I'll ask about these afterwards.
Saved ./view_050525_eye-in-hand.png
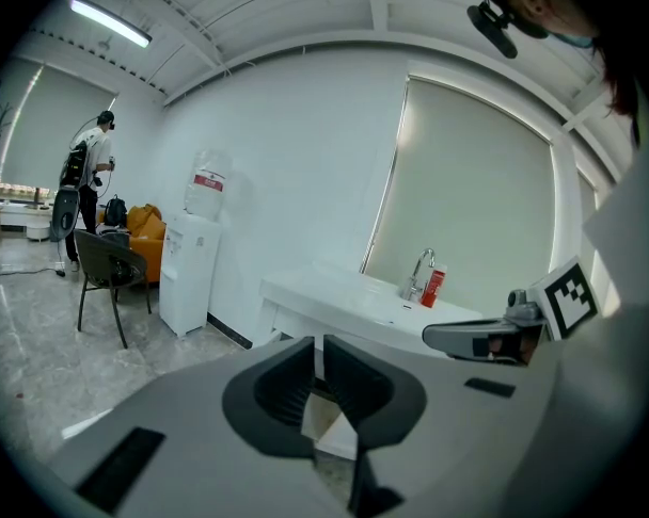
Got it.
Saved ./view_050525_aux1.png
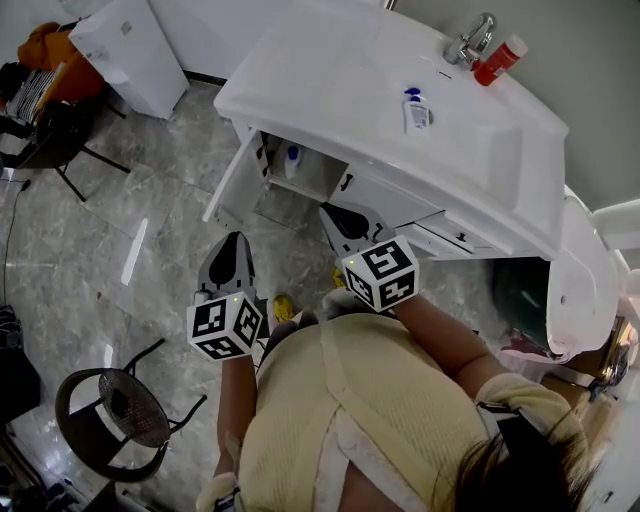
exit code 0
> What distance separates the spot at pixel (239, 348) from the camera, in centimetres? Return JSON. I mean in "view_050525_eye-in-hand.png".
{"value_cm": 105.0}
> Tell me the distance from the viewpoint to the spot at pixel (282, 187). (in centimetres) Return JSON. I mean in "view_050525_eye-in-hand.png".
{"value_cm": 95.8}
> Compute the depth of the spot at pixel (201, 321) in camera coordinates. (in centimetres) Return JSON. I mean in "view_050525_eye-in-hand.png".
{"value_cm": 101.9}
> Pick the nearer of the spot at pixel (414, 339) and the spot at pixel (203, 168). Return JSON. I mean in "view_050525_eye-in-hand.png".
{"value": "spot at pixel (414, 339)"}
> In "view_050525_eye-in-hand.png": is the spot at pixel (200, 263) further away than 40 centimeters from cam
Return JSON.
{"value": true}
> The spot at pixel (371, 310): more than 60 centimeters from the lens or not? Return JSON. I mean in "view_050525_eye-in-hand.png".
{"value": false}
